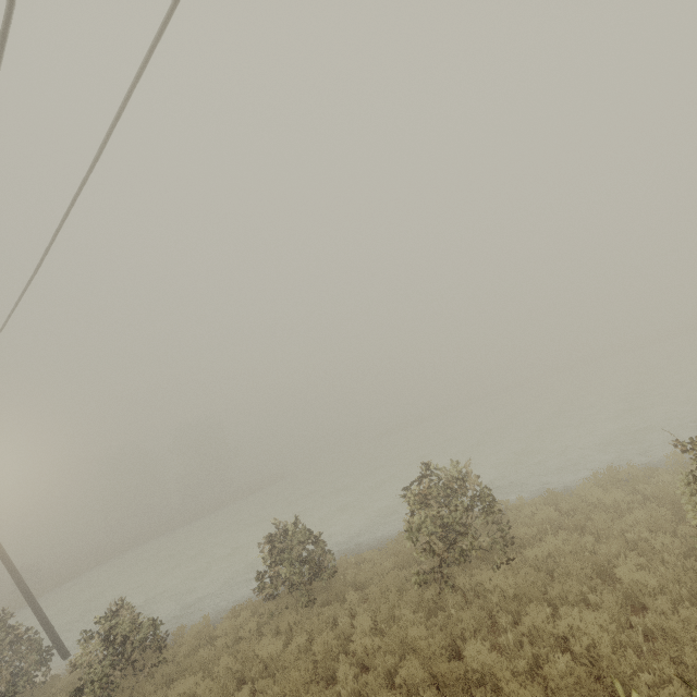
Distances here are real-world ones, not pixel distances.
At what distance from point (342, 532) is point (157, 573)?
15686 mm

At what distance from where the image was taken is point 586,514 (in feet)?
31.6

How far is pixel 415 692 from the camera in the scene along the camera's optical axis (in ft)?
20.2

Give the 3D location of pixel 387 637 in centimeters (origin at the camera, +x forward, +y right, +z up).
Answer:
(711, 79, -590)

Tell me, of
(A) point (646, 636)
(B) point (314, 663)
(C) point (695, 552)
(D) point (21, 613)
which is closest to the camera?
(A) point (646, 636)

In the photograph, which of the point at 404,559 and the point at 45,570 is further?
the point at 45,570

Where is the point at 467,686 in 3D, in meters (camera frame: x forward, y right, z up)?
(5.54, 1.89, -5.37)

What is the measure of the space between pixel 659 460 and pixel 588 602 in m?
8.28

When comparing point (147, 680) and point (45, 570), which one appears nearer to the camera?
point (147, 680)

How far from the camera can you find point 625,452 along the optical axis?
14281 mm

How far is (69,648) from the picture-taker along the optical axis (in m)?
15.5

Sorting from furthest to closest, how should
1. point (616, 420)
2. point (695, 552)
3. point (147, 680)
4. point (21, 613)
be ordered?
point (21, 613) > point (616, 420) > point (147, 680) > point (695, 552)

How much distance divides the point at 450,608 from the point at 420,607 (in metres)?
0.83

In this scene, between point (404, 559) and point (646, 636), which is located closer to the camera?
point (646, 636)

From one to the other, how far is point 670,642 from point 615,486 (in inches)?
268

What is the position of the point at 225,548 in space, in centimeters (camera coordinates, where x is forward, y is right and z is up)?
(2420, -851, -1388)

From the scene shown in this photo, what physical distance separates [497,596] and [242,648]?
20.8 feet

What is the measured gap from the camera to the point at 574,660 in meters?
5.44

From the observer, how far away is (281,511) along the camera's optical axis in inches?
1202

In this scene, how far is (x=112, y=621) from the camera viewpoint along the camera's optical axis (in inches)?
380
